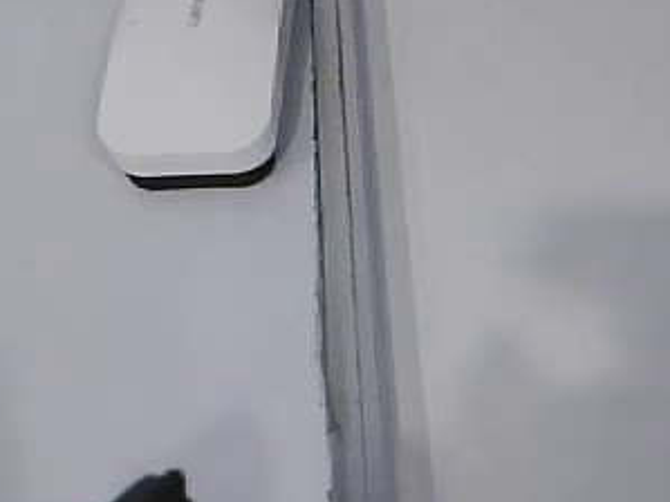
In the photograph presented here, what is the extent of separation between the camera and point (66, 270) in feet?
1.314

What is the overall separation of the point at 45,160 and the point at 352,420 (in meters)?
0.171

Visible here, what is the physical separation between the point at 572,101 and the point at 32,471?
0.237m

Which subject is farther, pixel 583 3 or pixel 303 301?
pixel 583 3

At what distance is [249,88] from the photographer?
0.403m

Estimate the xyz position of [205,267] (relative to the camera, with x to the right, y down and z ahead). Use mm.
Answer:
(-45, 6, 391)

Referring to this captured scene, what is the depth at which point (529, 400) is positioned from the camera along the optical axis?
1.130ft

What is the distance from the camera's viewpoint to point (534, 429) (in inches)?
13.29

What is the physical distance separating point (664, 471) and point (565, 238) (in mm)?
96

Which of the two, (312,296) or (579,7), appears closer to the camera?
(312,296)

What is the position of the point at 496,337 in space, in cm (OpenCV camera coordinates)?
(5.3, 2.9, 36.1)

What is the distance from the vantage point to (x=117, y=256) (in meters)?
0.401

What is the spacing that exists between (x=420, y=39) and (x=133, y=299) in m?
0.163

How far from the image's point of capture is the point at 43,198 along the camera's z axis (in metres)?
0.424

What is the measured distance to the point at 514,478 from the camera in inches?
12.92

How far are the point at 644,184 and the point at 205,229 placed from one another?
0.525 feet

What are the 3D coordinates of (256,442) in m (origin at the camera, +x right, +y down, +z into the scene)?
(-0.024, 0.060, 0.344)

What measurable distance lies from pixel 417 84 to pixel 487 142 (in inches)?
1.69

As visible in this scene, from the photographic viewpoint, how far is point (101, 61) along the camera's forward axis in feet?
1.540

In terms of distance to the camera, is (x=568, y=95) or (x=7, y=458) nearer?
(x=7, y=458)

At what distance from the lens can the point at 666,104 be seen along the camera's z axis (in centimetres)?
41.9
